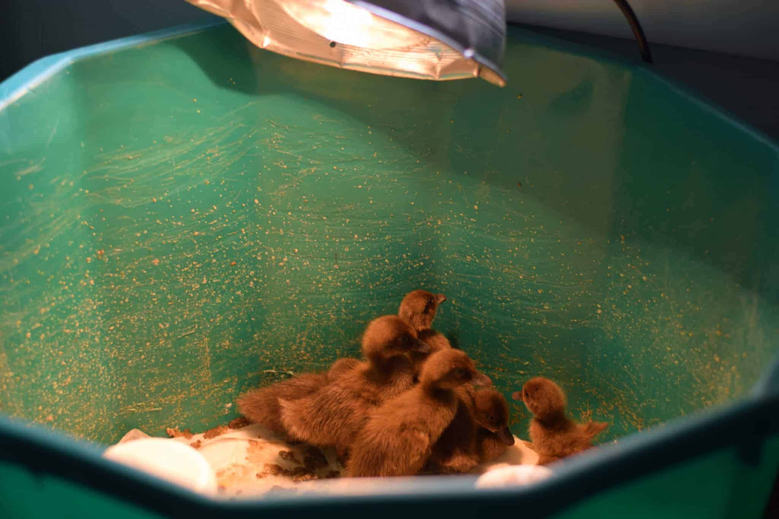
the brown duckling at column 355, row 387 depth (from camera):
1076 mm.
the spot at pixel column 373, row 205 z-depth:
1160 mm.
the spot at pixel column 399, row 225 distance from viewpoint:
1169 mm.
estimated depth of the spot at pixel column 78, row 361:
1039 mm.
the spot at pixel column 568, row 366 range from camera:
1124 mm.
